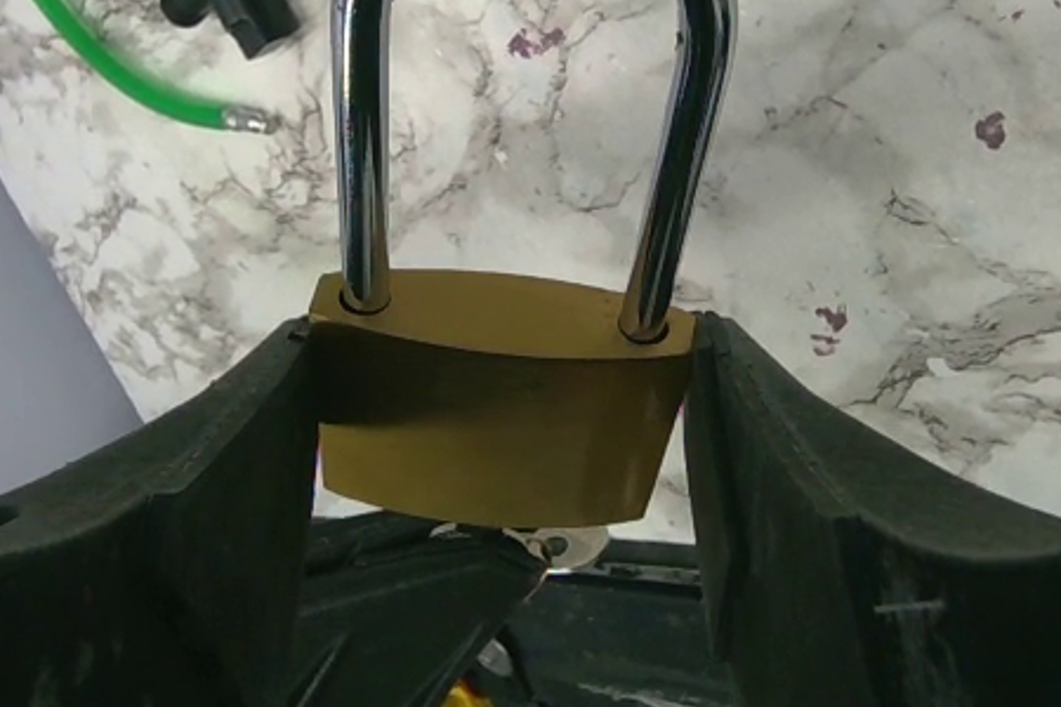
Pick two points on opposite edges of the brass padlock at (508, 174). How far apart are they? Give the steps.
Physical span ~ 4.8 cm
Opposite edges: (338, 162), (693, 188)
Span in pixels = sqrt((693 - 338)**2 + (188 - 162)**2) = 356 px
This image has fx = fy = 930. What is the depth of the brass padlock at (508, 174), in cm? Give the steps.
Depth = focal length * physical span / span in pixels = 930 * 4.8 / 356 = 12.5 cm
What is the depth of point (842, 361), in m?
0.292
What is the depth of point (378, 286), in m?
0.135
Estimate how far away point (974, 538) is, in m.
0.064
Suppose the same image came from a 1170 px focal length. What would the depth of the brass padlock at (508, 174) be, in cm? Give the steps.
Depth = focal length * physical span / span in pixels = 1170 * 4.8 / 356 = 15.8 cm
